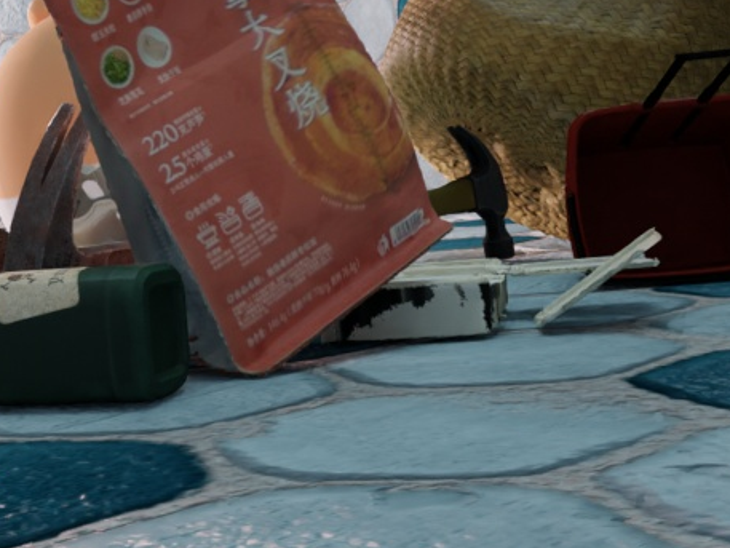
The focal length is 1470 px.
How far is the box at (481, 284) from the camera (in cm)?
82.4
